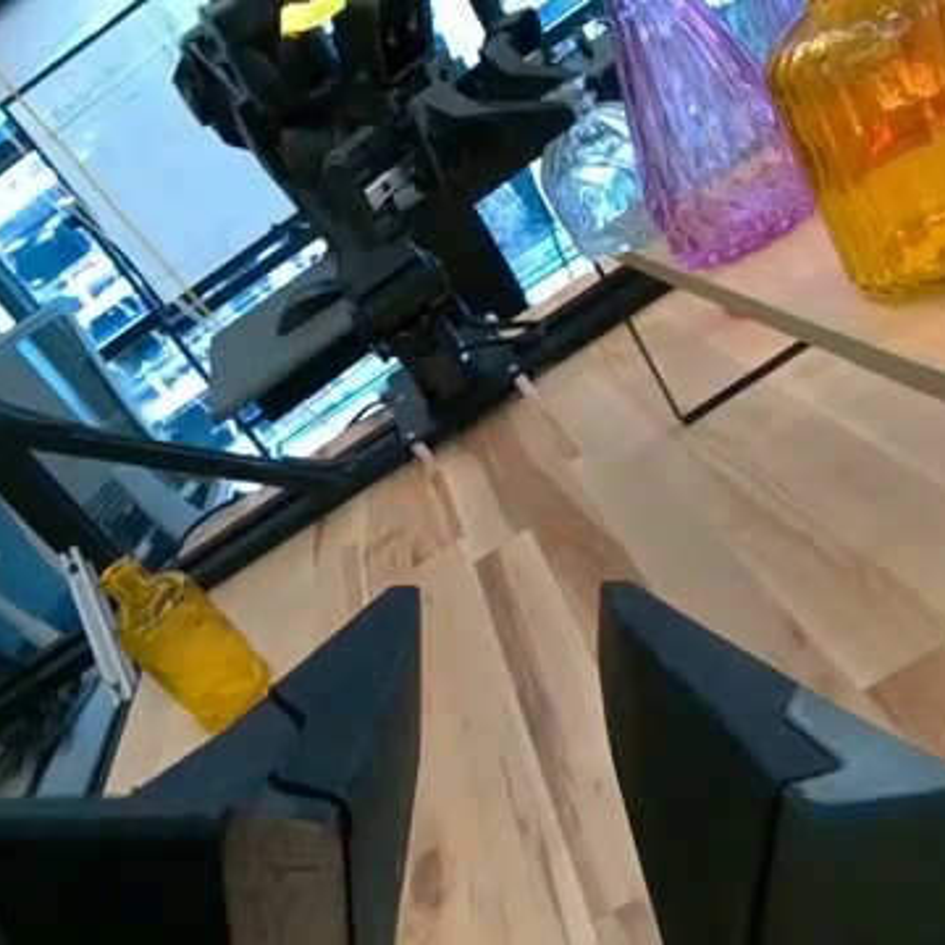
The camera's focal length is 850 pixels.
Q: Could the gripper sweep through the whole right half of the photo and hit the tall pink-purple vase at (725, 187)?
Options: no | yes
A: yes
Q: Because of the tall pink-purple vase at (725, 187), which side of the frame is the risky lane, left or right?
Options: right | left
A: right
